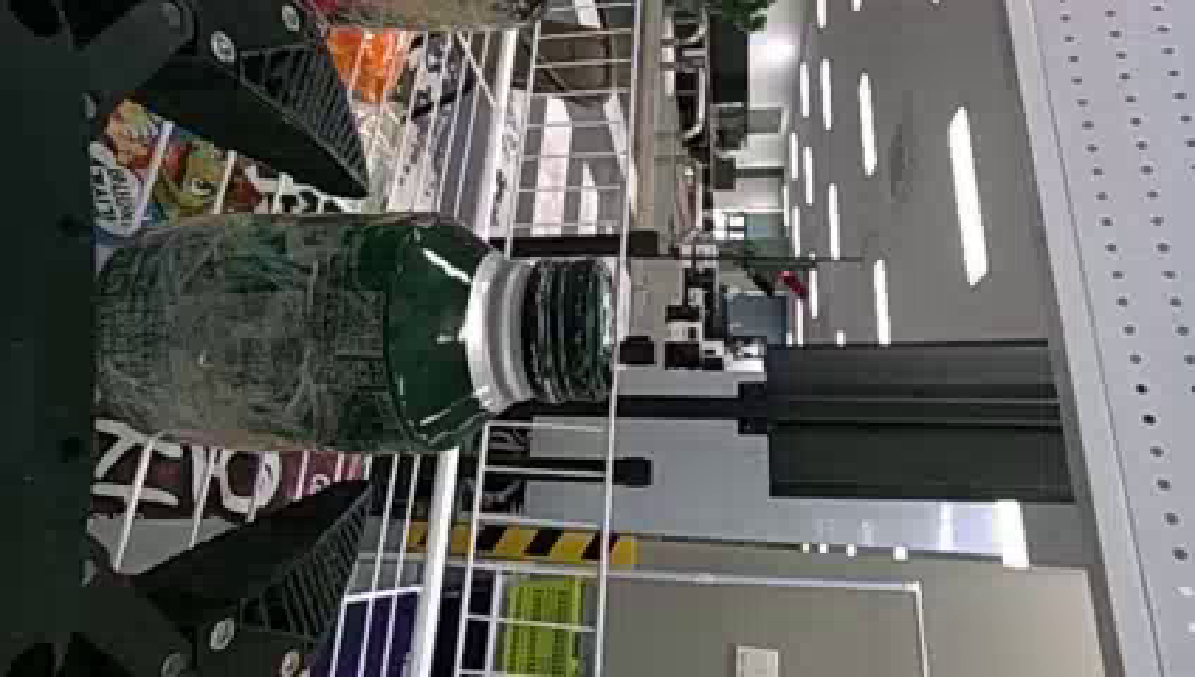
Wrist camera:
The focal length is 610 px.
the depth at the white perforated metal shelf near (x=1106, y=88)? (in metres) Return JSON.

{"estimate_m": 0.365}

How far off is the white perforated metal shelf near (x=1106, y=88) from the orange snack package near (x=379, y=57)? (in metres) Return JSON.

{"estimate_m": 0.483}

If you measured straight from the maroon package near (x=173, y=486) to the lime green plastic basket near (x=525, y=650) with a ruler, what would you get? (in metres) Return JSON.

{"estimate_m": 1.431}

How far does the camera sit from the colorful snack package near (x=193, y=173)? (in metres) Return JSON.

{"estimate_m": 0.375}

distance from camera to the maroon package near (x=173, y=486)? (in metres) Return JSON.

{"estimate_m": 0.349}

